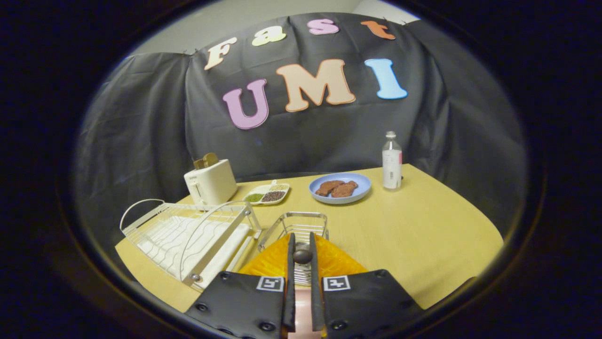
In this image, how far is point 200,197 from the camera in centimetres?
46.6

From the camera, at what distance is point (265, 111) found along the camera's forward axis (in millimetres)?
766

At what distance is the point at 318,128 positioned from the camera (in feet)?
2.460

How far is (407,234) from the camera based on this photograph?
0.804ft

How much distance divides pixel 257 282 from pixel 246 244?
0.271 metres

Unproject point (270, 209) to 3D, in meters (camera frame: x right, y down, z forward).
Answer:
(-0.108, 0.124, 0.478)

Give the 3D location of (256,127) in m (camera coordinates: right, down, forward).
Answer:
(-0.267, -0.312, 0.803)

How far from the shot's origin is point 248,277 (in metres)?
0.064

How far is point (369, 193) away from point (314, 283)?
429mm

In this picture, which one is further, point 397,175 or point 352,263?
point 397,175

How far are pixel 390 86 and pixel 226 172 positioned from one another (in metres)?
0.942

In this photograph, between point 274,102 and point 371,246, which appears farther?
point 274,102

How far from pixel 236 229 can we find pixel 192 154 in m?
0.964

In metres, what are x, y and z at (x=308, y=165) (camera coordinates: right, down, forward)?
(0.024, -0.060, 0.830)

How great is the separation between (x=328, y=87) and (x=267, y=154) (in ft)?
1.773

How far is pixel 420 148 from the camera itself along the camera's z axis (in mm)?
636

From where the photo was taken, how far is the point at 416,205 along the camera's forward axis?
0.324 m

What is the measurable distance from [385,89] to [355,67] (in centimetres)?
21.1

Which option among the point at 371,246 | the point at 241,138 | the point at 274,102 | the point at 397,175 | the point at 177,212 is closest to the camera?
the point at 371,246

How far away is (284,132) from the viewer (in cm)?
78.8

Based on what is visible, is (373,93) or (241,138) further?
(241,138)

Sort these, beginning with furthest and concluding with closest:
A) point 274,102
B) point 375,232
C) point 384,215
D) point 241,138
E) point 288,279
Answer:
1. point 241,138
2. point 274,102
3. point 384,215
4. point 375,232
5. point 288,279

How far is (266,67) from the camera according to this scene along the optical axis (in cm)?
66.8
